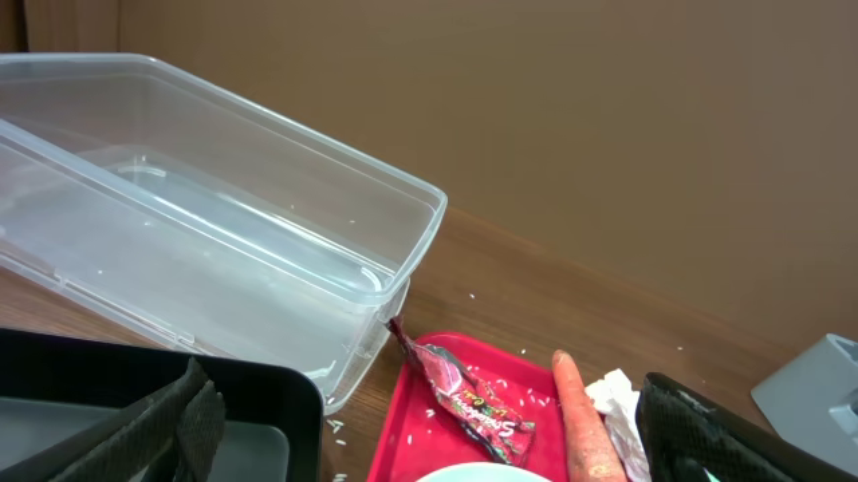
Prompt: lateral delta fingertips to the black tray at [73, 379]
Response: Left by 7.1 inches.

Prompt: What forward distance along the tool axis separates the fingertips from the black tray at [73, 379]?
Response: 3.7 inches.

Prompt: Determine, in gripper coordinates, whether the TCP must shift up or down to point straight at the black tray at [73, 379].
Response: Down.

